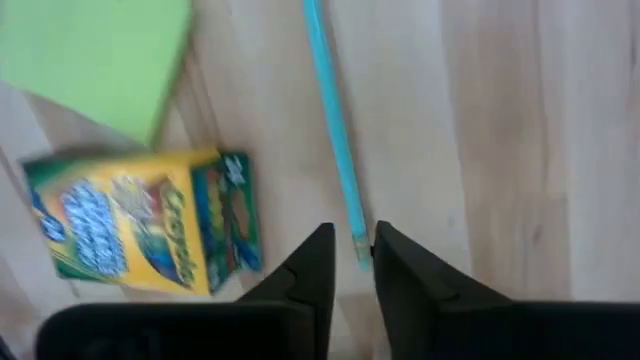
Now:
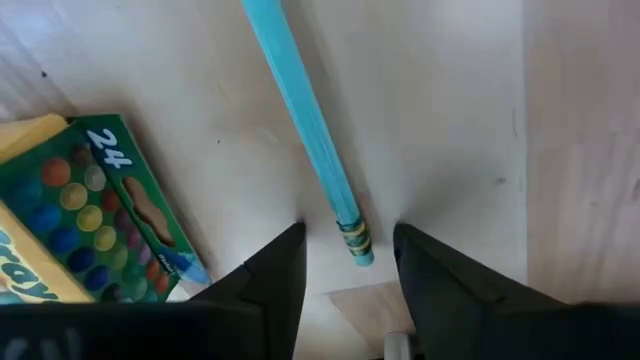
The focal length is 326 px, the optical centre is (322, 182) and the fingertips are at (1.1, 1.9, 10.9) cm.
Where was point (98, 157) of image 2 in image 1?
[228, 176]
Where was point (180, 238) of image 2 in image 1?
[253, 234]
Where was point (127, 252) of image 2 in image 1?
[223, 235]
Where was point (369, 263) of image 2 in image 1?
[368, 272]
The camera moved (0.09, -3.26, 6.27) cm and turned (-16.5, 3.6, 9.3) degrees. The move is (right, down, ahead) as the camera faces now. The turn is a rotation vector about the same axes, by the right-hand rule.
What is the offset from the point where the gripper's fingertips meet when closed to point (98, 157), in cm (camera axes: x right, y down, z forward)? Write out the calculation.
Match in image 1: (228, 176)
Lens distortion: small
With the camera's turn undone = (228, 176) rotated by (16.5, -3.6, -9.3) degrees = (193, 97)
Parallax in x = 193 - 98 = 95 px
Pixels from centre = 193 - 322 = -129 px
Depth = (focal length * move right - pixels from centre * move ahead) / parallax = (326 * 0.09 - (-129) * 6.27) / 95 = (29.34 - (-808.83)) / 95 = 838.17 / 95 = 8.8 cm
Right of the camera = (x - centre x) * depth / focal length = (98 - 322) * 8.8 / 326 = -6.0 cm
Down from the camera = (y - centre y) * depth / focal length = (157 - 182) * 8.8 / 326 = -0.7 cm
Offset = (right, down, depth) - fingertips = (-6.0, -0.7, 8.8) - (1.1, 1.9, 10.9) = (-7.1, -2.6, -2.1) cm
Between the fingers? no
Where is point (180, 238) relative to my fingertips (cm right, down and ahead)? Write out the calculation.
Match in image 1: (253, 234)
Lens distortion: small
With the camera's turn undone = (253, 234) rotated by (16.5, -3.6, -9.3) degrees = (234, 152)
Parallax in y = 152 - 238 = -86 px
Pixels from centre = 152 - 182 = -30 px
Depth = (focal length * move down - pixels from centre * move ahead) / parallax = (326 * (-3.26) - (-30) * 6.27) / (-86) = (-1062.76 - (-188.1)) / (-86) = -874.66 / (-86) = 10.2 cm
Right of the camera = (x - centre x) * depth / focal length = (180 - 322) * 10.2 / 326 = -4.4 cm
Down from the camera = (y - centre y) * depth / focal length = (238 - 182) * 10.2 / 326 = 1.8 cm
Offset = (right, down, depth) - fingertips = (-4.4, 1.8, 10.2) - (1.1, 1.9, 10.9) = (-5.5, -0.1, -0.7) cm
Between the fingers? no
